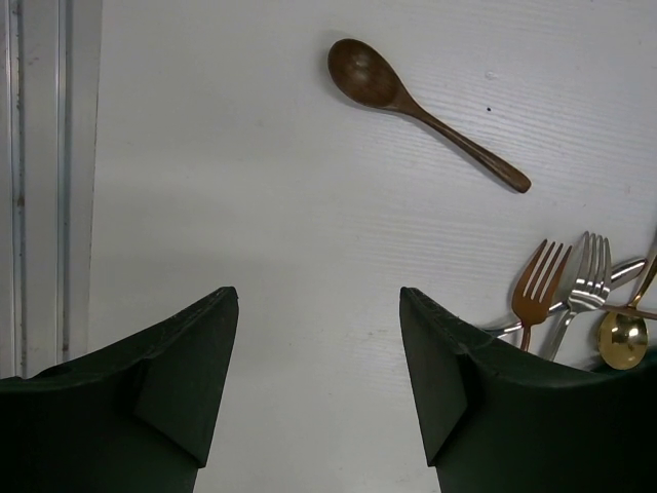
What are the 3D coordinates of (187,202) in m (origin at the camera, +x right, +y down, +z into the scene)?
(-0.095, -0.033, 0.265)

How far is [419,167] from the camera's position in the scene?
27.2 cm

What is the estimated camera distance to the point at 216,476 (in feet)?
1.004

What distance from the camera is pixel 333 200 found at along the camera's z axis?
10.71 inches

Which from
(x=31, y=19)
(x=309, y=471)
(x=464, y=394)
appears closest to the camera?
(x=464, y=394)

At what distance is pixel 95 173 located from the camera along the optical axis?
0.258 metres

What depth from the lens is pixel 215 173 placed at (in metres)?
0.263

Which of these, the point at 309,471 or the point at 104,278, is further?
the point at 309,471

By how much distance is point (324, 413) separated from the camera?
0.991 feet

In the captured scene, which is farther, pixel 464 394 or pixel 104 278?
pixel 104 278

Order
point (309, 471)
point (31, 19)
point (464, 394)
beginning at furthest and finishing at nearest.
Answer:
point (309, 471)
point (31, 19)
point (464, 394)

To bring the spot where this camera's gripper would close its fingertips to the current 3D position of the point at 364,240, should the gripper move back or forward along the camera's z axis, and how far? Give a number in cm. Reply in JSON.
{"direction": "forward", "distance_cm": 12.9}

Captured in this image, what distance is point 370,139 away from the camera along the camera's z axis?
266mm

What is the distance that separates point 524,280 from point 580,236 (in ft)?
0.172

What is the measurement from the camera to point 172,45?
0.810 ft

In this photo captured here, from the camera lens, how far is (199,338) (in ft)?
0.362

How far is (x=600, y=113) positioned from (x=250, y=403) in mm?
322

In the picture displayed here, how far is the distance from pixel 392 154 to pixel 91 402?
238 millimetres

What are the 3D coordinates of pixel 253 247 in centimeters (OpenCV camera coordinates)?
(-5.3, -0.4, 27.4)

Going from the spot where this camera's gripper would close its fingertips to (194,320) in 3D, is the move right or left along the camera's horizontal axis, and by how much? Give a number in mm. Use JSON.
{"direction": "left", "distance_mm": 31}

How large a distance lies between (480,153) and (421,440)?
0.220m

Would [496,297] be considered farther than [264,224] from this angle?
Yes

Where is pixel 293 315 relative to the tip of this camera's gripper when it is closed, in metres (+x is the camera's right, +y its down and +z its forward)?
(-0.021, 0.029, 0.136)

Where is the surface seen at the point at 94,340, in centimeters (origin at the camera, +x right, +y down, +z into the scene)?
(-16.5, 6.2, 27.8)

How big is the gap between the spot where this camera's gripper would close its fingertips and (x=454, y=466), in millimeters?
77

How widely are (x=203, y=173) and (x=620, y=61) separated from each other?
11.39 inches

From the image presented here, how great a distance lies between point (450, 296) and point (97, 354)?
246 mm
